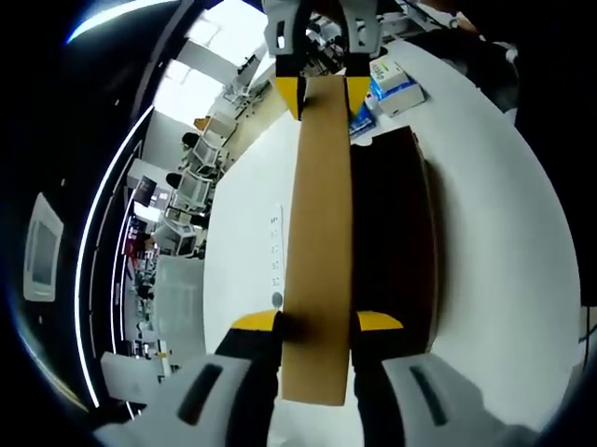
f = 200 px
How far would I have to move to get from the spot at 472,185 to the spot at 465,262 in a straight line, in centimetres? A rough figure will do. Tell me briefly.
Looks like 12 cm.
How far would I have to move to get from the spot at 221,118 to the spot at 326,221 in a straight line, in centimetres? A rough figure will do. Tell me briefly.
Looks like 470 cm.
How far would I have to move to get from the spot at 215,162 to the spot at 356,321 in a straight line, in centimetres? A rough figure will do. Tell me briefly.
Looks like 355 cm.
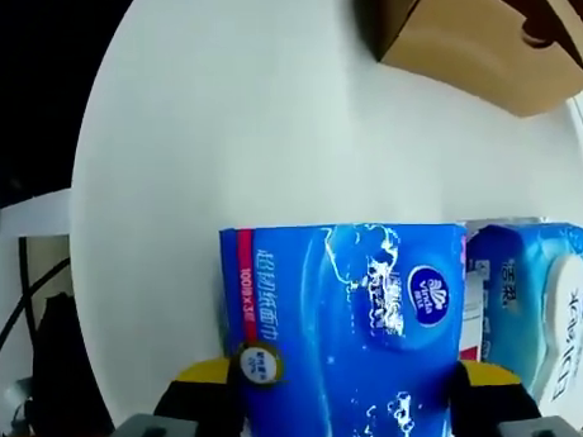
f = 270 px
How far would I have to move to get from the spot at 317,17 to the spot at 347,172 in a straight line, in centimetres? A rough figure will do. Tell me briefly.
Looks like 14 cm.
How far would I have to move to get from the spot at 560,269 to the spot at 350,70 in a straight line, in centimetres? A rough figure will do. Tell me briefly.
Looks like 18 cm.
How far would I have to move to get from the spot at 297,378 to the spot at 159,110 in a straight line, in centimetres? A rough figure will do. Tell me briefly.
Looks like 17 cm.
